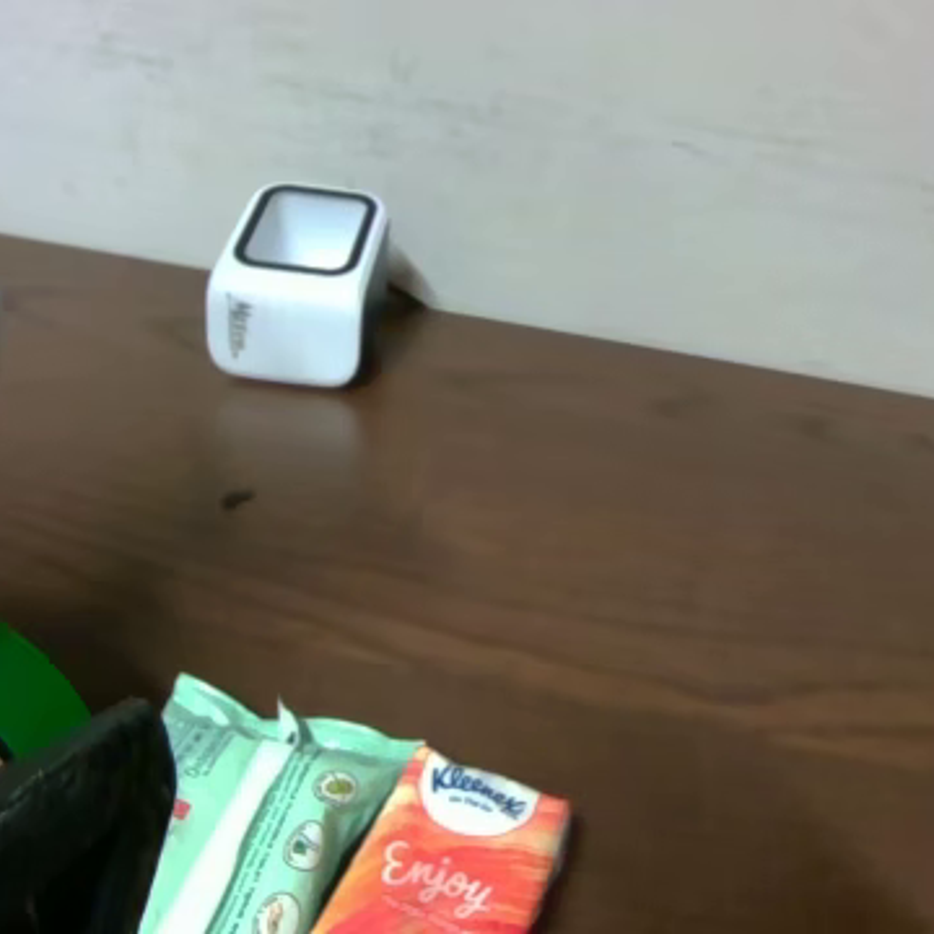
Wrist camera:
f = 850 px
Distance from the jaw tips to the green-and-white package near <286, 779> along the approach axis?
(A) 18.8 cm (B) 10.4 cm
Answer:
B
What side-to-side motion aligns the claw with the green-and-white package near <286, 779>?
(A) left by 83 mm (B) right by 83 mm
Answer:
A
